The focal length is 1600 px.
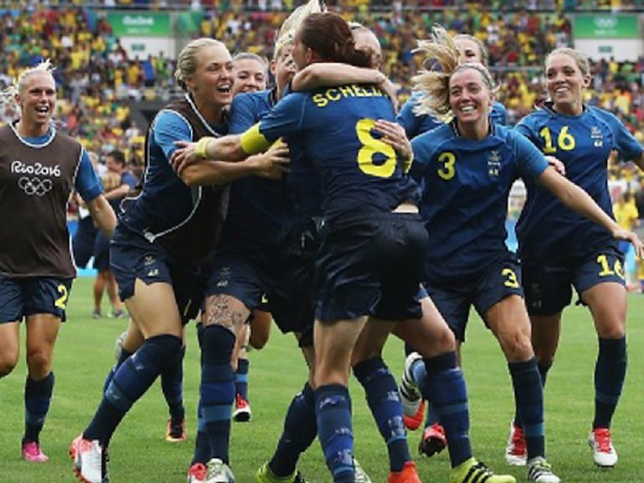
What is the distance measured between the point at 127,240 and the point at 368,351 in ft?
4.76

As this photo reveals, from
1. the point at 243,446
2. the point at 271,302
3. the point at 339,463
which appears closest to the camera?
the point at 339,463

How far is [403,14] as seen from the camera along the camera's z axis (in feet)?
176

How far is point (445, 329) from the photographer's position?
803cm

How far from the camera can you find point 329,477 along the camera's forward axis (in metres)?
8.63

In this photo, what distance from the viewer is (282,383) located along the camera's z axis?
14072mm

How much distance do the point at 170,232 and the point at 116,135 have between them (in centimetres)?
3666

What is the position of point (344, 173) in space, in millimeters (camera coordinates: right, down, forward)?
(100, -300, 7117)

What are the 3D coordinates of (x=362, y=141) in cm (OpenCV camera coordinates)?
(18, -44, 712)

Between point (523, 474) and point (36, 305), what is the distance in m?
3.02

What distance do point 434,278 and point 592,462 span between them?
1469mm

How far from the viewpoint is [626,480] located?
8500mm

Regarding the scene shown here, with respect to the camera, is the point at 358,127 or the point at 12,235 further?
the point at 12,235

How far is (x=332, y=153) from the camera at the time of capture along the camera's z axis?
23.4 feet

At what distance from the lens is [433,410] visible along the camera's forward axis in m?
9.33

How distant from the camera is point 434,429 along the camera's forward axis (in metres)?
9.43

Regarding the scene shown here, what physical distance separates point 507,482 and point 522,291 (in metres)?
1.59

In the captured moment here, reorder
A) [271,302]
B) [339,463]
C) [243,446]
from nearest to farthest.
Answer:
1. [339,463]
2. [271,302]
3. [243,446]

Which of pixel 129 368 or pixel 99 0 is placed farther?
pixel 99 0

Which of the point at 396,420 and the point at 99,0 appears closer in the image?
the point at 396,420

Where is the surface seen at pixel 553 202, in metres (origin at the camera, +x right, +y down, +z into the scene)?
(1.37, -0.23, 9.47)

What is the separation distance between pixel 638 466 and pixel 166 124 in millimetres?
3308

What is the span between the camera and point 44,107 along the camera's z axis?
9.70 m
